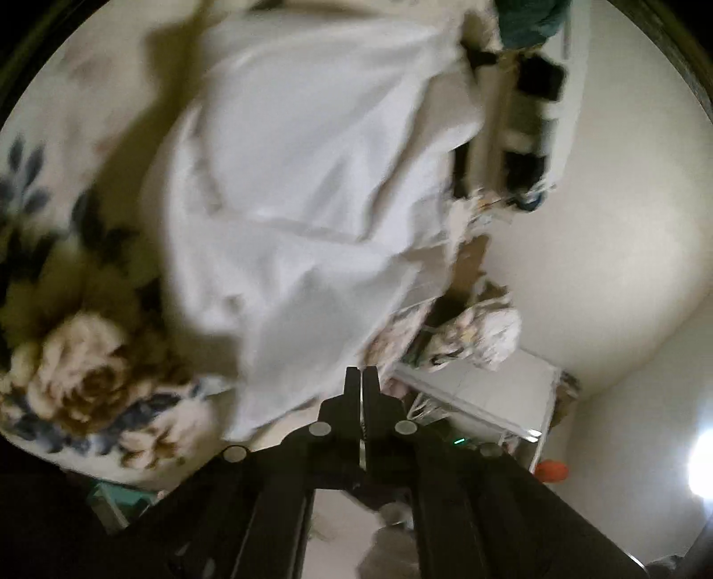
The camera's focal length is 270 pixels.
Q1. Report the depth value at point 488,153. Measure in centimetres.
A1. 38.7

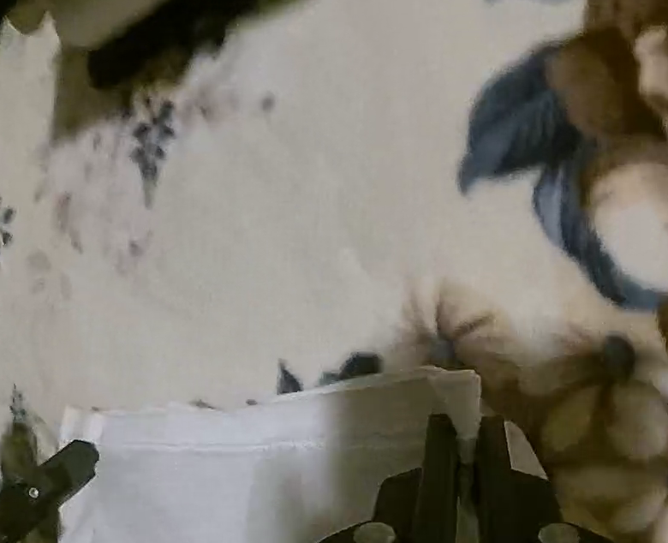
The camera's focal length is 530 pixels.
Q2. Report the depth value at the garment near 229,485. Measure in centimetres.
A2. 17.2

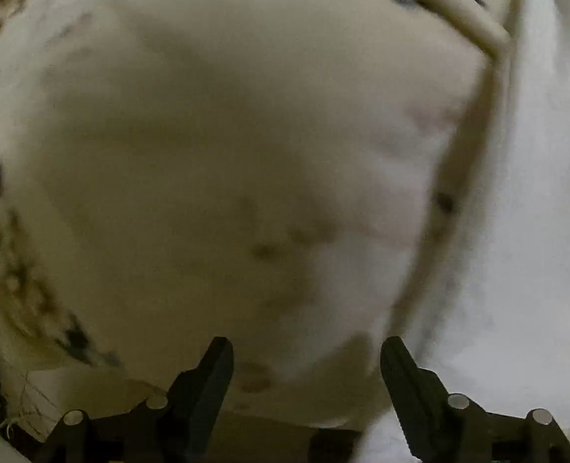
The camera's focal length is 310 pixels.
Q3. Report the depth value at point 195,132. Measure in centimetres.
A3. 10.7

